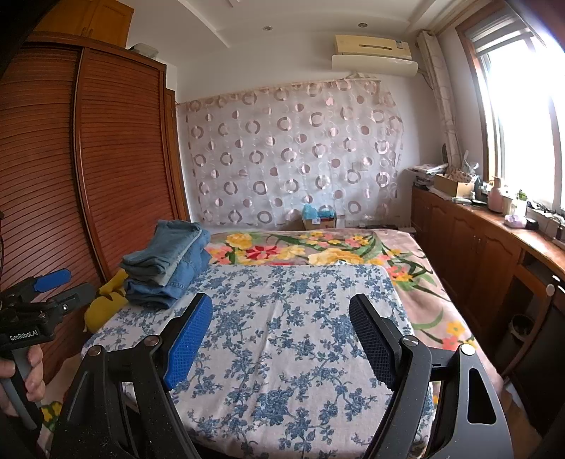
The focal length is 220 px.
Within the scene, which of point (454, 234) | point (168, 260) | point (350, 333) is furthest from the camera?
point (454, 234)

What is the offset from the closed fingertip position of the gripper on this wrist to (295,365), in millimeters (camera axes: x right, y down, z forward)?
(25, 159, 186)

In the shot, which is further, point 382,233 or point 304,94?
point 304,94

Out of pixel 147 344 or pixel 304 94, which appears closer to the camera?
pixel 147 344

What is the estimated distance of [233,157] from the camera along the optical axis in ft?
7.177

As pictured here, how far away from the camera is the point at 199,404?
9.91 inches

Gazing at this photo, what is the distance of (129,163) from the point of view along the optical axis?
3.122ft

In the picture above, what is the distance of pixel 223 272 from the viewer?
63.0cm

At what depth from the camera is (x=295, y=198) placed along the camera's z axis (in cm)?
229.7

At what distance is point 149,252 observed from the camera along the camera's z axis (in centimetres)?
47.3

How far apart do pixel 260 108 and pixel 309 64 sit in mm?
720

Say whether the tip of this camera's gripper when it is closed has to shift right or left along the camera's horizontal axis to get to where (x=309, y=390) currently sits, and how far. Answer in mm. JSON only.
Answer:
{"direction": "right", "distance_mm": 43}

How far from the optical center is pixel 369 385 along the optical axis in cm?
25.4

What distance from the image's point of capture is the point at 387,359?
6.9 cm

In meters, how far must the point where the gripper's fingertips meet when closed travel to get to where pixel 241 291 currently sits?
0.426

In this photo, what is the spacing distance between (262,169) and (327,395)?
2.205m

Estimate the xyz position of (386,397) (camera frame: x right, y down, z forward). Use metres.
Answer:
(0.151, 0.216, 0.227)

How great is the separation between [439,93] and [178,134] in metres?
2.855

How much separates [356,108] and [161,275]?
223.5 centimetres

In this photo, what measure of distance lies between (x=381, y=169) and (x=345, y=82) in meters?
0.990

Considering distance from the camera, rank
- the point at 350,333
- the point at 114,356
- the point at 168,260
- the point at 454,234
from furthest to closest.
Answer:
the point at 454,234 → the point at 168,260 → the point at 350,333 → the point at 114,356

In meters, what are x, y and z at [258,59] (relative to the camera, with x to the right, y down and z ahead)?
(-0.218, -1.938, 1.716)

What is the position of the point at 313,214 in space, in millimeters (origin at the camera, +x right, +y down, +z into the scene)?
(354, -292, 2223)

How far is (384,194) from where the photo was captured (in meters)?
2.091

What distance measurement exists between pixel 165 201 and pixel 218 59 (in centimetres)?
180.2

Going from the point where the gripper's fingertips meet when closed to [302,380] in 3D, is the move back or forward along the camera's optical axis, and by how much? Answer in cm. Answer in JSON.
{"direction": "forward", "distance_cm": 15.7}
